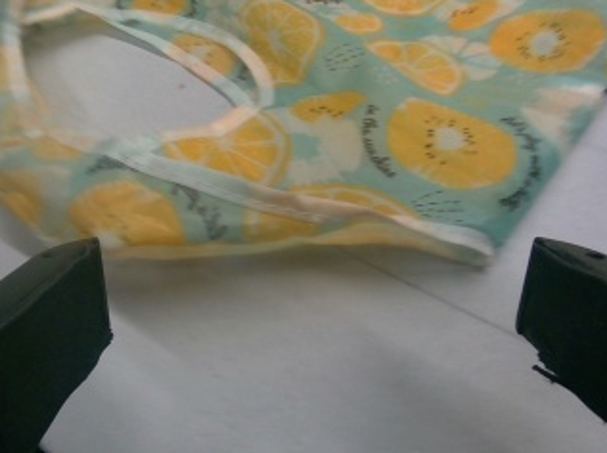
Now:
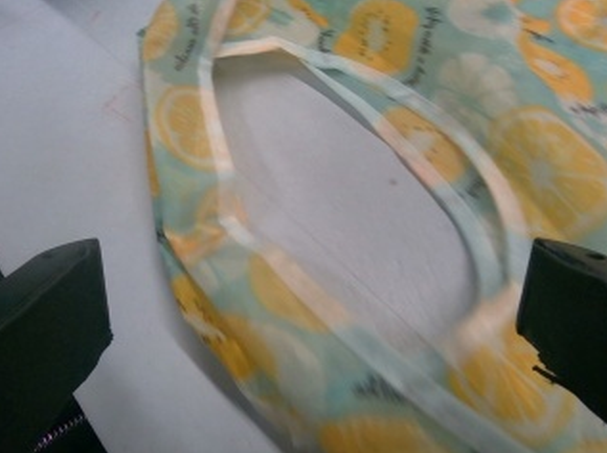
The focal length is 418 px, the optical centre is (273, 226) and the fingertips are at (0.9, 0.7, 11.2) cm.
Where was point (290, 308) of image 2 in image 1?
[57, 152]
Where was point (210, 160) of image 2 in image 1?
[7, 86]
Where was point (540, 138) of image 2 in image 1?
[267, 14]
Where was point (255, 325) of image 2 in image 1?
[29, 169]
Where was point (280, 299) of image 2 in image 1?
[52, 150]
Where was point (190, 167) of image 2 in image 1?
out of view
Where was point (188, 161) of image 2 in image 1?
out of view
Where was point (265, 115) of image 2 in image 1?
[77, 66]
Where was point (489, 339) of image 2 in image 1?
[214, 135]
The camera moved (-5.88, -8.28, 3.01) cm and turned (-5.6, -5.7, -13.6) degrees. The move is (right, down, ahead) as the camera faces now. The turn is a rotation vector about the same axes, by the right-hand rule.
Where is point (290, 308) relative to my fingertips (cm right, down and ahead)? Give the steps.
Match in image 1: (57, 152)
Lens distortion: small
With the camera's turn undone = (57, 152) rotated by (5.6, 5.7, 13.6) degrees = (129, 70)
Disparity in y = 70 - 308 = -238 px
Pixels from centre = 70 - 226 = -156 px
Depth = (focal length * move down - pixels from centre * move ahead) / disparity = (418 * (-8.28) - (-156) * 3.01) / (-238) = (-3461.04 - (-469.56)) / (-238) = -2991.48 / (-238) = 12.6 cm
Right of the camera = (x - centre x) * depth / focal length = (290 - 273) * 12.6 / 418 = 0.5 cm
Down from the camera = (y - centre y) * depth / focal length = (308 - 226) * 12.6 / 418 = 2.5 cm
From the fingertips = (right, down, depth) - fingertips = (0.5, 2.5, 12.6) - (0.9, 0.7, 11.2) = (-0.4, 1.8, 1.4) cm
Between the fingers? no
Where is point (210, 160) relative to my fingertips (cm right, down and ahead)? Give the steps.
Match in image 1: (7, 86)
Lens distortion: small
With the camera's turn undone = (7, 86) rotated by (5.6, 5.7, 13.6) degrees = (95, -6)
Disparity in y = -6 - 160 = -166 px
Pixels from centre = -6 - 226 = -232 px
Depth = (focal length * move down - pixels from centre * move ahead) / disparity = (418 * (-8.28) - (-232) * 3.01) / (-166) = (-3461.04 - (-698.32)) / (-166) = -2762.72 / (-166) = 16.6 cm
Right of the camera = (x - centre x) * depth / focal length = (210 - 273) * 16.6 / 418 = -2.5 cm
Down from the camera = (y - centre y) * depth / focal length = (160 - 226) * 16.6 / 418 = -2.6 cm
From the fingertips = (right, down, depth) - fingertips = (-2.5, -2.6, 16.6) - (0.9, 0.7, 11.2) = (-3.4, -3.3, 5.4) cm
Between the fingers? no
